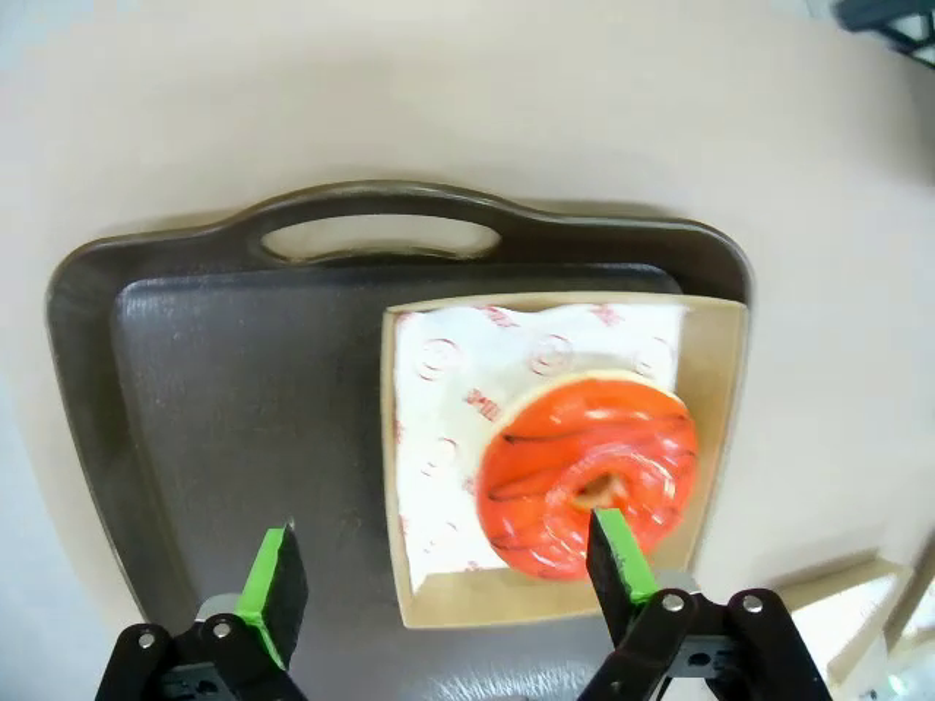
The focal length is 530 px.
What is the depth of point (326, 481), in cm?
23.2
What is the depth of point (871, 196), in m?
0.206
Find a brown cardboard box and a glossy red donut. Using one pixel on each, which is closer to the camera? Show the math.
Brown cardboard box: pixel (488, 598), depth ≈ 22.7 cm
Glossy red donut: pixel (599, 441), depth ≈ 18.6 cm
Comparison: 18.6 < 22.7
Closer to the camera: glossy red donut
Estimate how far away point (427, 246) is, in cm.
19.9
